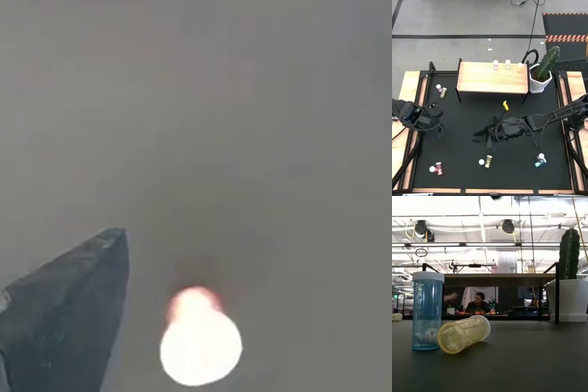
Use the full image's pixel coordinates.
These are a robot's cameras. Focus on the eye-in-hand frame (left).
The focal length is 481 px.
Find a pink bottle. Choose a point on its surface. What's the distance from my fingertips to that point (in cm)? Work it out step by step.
Where the fingertips would meet: pixel (265, 249), depth ≈ 11.0 cm
Pink bottle: pixel (199, 336), depth ≈ 18.4 cm
Ahead = object depth - fingertip depth = 18.4 - 11.0 = 7.4 cm
Right of the fingertips ≈ -1.9 cm
Down from the fingertips ≈ 4.7 cm
Straight-line distance = √(ahead² + right² + down²) = √(7.4² + (-1.9)² + 4.7²) = 9.0 cm
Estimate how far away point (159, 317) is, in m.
0.248
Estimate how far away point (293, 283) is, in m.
0.255
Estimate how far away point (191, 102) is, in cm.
25.0
